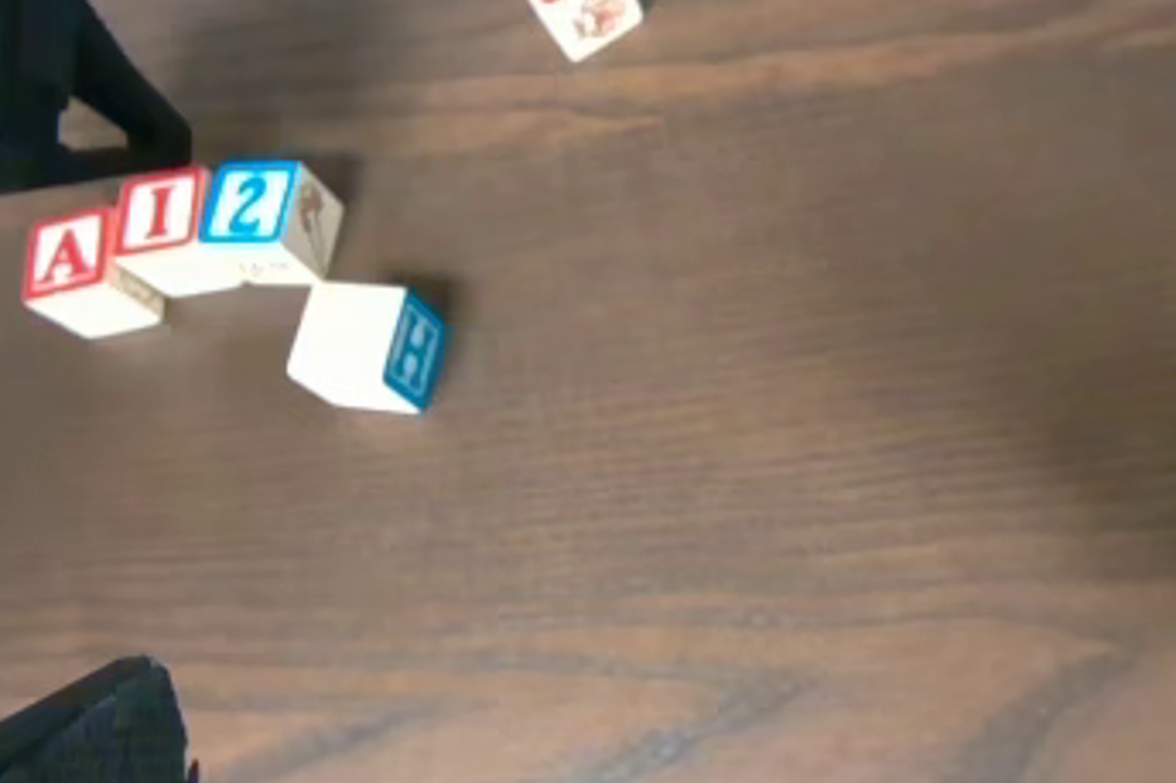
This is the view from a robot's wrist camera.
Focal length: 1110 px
the block at (364, 360) span across (centimeters): 4
the block at (364, 360) distance to camera (centimeters): 32
